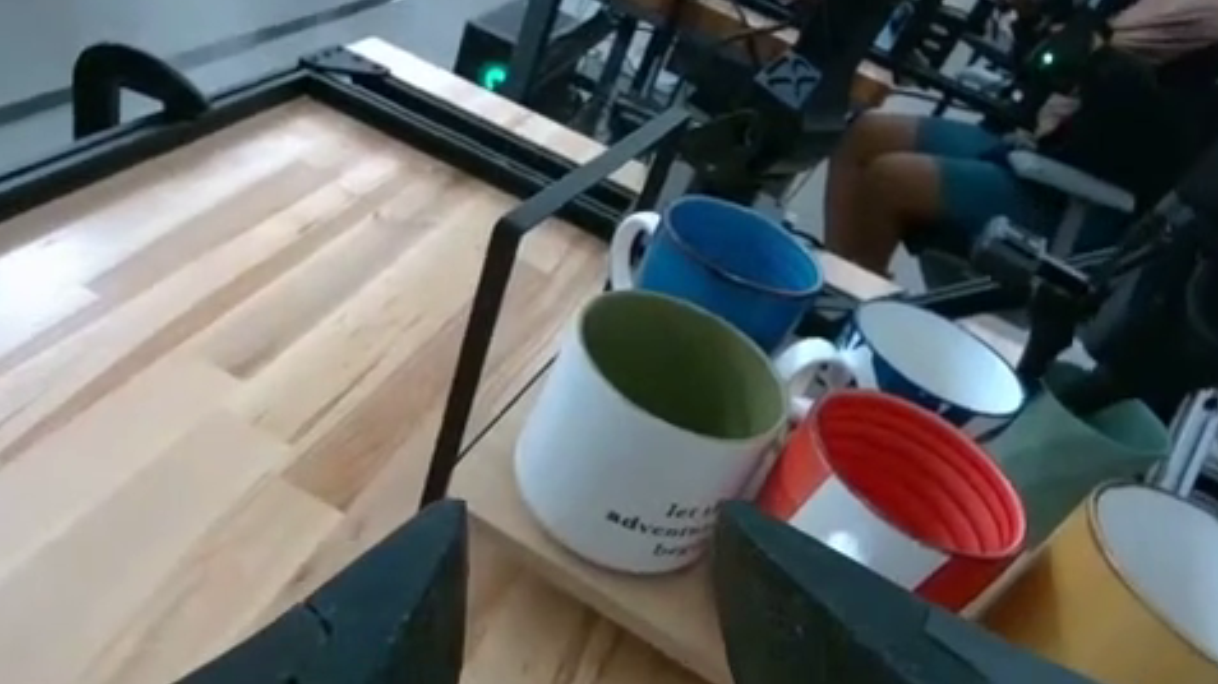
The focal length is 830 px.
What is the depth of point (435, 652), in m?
0.080
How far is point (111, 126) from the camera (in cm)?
61.6
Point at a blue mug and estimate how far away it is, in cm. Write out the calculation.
Position in the image: (905, 353)
Edge pixels: (786, 349), (1019, 380)
Span in pixels = √((1019 - 786)² + (380 - 349)²) = 235 px
Physical span ≈ 10.9 cm
Depth = focal length · physical span / span in pixels = 830 · 10.9 / 235 = 38.5 cm
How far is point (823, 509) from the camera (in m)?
0.289
